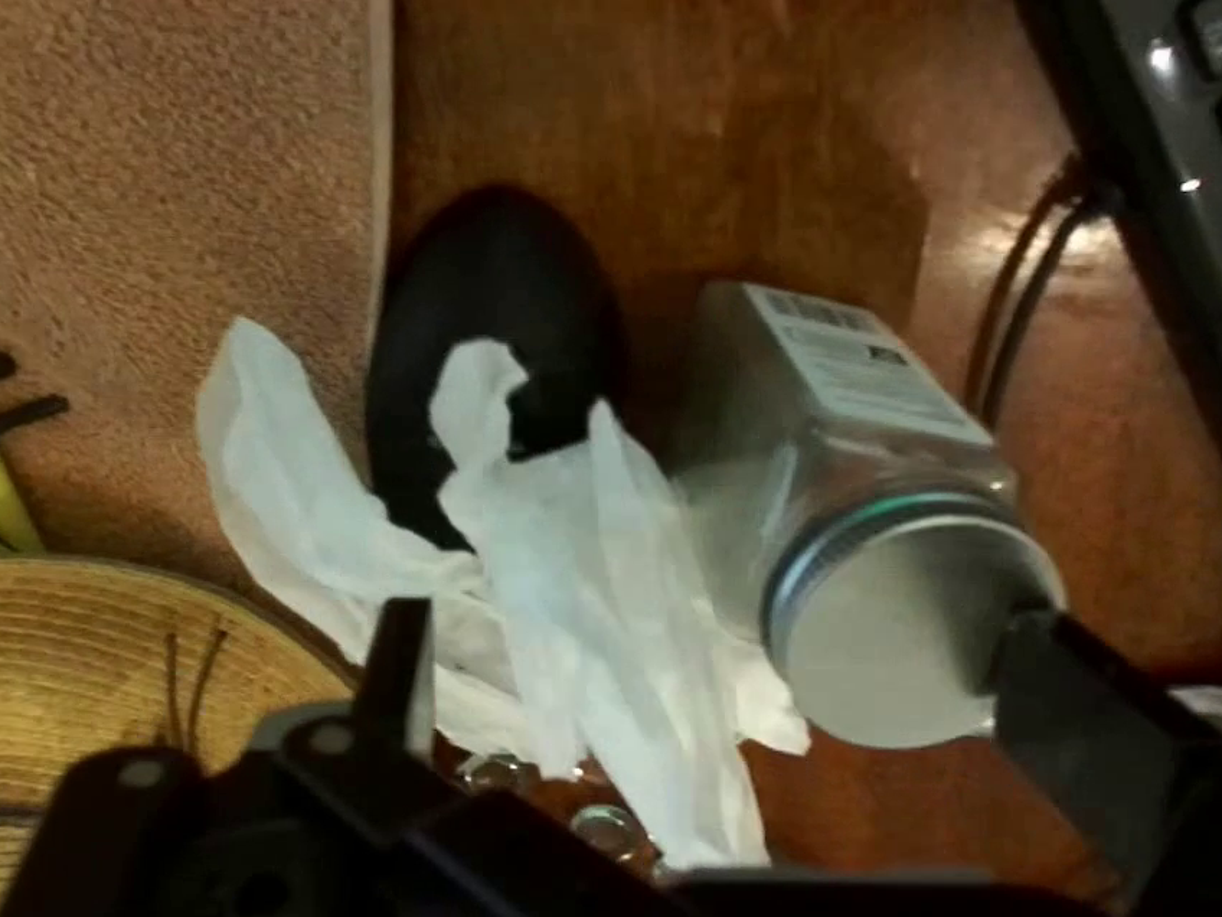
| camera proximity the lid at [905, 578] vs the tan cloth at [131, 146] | lid |
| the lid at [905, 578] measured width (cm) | 3.5 |
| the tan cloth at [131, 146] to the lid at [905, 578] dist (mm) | 197 |
